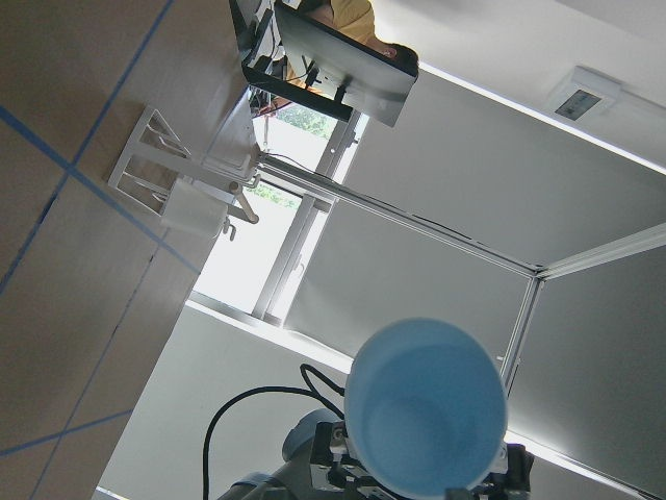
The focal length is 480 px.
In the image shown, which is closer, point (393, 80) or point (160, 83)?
point (160, 83)

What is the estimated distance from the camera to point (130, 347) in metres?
1.070

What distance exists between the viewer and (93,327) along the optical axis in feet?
2.758

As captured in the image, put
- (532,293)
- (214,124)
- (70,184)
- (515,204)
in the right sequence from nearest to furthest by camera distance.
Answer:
(70,184), (214,124), (532,293), (515,204)

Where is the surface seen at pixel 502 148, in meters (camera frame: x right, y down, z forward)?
(0.964, -0.597, 2.769)

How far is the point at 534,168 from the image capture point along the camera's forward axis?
2757mm

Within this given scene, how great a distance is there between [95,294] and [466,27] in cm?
226.5

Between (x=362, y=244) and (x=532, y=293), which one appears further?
(x=362, y=244)

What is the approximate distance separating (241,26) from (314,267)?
1651mm

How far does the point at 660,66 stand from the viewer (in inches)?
84.04

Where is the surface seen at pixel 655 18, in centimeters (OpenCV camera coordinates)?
(135.8, -99.1, 202.7)

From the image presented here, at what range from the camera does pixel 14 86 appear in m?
0.457

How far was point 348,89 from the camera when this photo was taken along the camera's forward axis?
4.005ft

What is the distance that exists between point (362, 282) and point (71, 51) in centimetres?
215.3

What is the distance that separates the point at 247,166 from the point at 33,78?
89.6 cm

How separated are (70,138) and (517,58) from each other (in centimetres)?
242.7

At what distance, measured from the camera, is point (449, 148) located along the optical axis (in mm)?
2766

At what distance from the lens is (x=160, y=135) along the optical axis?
756mm

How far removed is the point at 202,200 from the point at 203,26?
11.67 inches

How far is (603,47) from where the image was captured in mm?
2169

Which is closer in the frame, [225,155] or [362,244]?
[225,155]

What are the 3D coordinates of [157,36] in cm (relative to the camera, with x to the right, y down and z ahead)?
(-24.1, -29.5, 66.1)

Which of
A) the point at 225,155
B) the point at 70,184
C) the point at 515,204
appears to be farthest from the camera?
the point at 515,204
